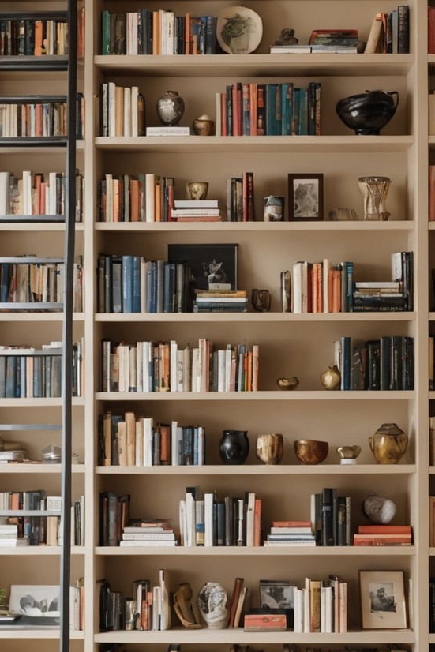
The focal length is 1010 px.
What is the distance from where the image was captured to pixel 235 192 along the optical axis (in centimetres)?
420

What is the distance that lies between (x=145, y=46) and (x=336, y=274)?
1.22 meters

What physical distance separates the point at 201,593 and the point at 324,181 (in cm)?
181

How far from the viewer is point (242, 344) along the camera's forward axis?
13.9 feet

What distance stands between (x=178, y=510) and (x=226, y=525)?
0.83ft

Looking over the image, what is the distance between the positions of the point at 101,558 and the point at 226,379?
913mm

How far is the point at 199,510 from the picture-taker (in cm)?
408

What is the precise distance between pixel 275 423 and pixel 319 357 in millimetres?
342

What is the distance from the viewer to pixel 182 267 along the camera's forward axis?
4.14 metres

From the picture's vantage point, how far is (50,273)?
4.18 metres

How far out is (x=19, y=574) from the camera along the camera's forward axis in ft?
14.1

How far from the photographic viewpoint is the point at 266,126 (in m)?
4.18

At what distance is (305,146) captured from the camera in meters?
4.18

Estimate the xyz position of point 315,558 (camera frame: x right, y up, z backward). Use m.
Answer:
(0.42, -0.99, -4.25)

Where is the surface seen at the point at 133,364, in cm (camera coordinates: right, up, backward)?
(-34, -16, -412)

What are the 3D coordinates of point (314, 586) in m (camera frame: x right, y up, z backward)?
(0.39, -1.05, -4.02)

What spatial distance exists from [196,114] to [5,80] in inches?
33.3

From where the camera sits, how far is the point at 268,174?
4.34m
